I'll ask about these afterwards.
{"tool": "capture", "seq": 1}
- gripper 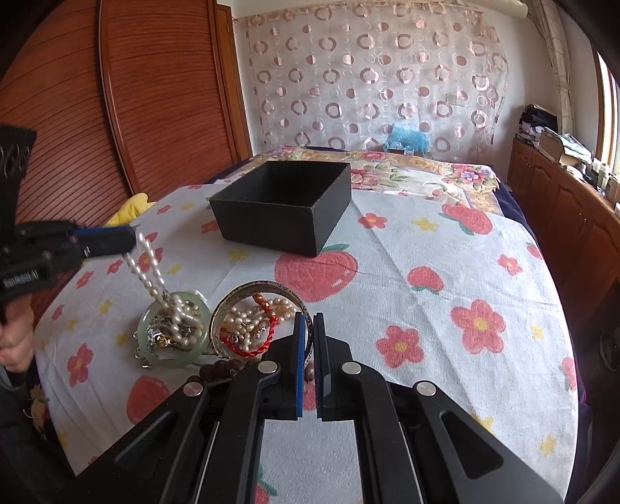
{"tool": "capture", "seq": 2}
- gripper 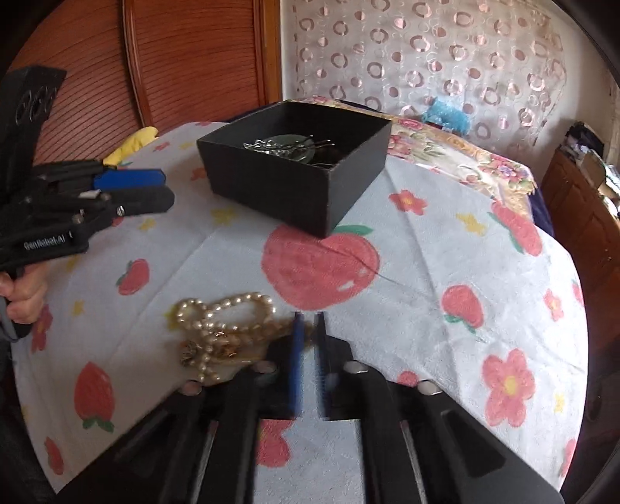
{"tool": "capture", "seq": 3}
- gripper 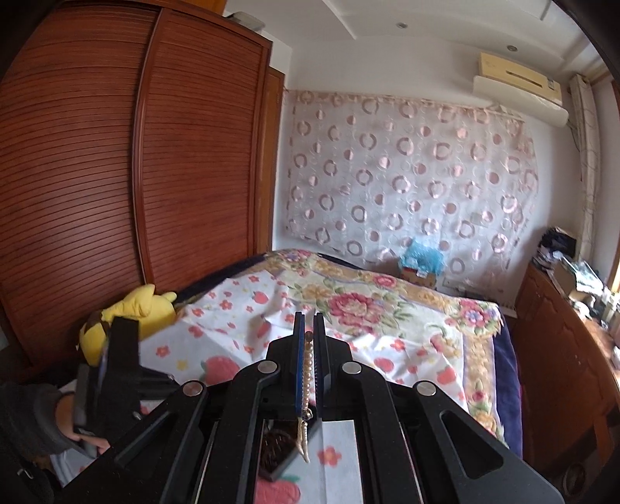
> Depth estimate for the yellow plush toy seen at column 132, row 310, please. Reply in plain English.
That's 58.1 cm.
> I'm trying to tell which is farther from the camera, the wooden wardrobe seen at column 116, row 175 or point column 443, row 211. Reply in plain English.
Point column 443, row 211, it's more distant.
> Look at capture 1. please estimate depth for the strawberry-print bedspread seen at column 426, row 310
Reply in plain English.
Somewhere near 17.6 cm.
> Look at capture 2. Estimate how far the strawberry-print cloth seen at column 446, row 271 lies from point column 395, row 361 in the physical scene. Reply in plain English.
Close to 7.8 cm.
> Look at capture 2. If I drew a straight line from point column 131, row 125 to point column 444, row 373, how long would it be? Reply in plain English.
That's roughly 106.8 cm.
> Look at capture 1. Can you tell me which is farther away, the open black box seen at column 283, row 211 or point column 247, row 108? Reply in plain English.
My answer is point column 247, row 108.
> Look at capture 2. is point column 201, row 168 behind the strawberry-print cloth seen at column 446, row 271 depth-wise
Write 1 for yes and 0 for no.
1
